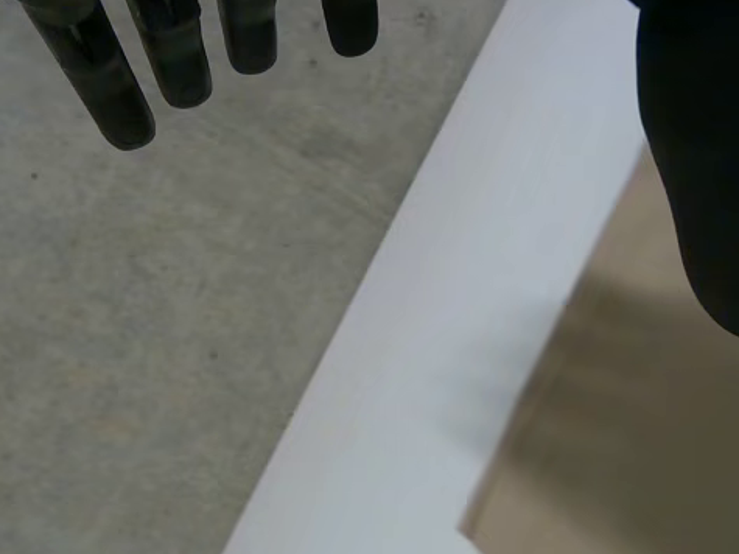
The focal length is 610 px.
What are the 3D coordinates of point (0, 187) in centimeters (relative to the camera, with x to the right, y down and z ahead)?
(-32.5, -7.9, 53.5)

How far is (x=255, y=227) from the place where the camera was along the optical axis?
0.611 metres

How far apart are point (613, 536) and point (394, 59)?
549mm

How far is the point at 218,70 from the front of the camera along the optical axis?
23.44 inches

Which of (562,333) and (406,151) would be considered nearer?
(562,333)

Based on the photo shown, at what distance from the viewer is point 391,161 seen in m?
0.657

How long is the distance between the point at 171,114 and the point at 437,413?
1.293ft

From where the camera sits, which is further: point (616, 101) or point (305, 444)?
point (305, 444)

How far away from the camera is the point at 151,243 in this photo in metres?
0.578

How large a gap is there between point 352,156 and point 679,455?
486mm

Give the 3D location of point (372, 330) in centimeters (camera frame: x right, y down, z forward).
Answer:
(0.3, 4.7, 53.8)

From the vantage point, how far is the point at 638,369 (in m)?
0.248

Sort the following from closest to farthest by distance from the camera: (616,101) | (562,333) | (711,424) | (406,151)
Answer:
1. (711,424)
2. (562,333)
3. (616,101)
4. (406,151)

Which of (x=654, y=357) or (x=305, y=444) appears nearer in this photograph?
(x=654, y=357)

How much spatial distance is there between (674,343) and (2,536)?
582 millimetres

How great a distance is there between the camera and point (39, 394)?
549 millimetres

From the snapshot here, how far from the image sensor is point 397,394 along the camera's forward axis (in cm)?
43.0

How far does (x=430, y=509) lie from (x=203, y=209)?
383 millimetres

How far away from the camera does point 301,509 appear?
477mm

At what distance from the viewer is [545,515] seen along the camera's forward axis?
25.1cm

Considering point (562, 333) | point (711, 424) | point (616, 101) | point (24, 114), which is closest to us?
point (711, 424)

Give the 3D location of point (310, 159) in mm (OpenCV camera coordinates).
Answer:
(-61, -120, 628)

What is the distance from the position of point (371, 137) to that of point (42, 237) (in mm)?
332
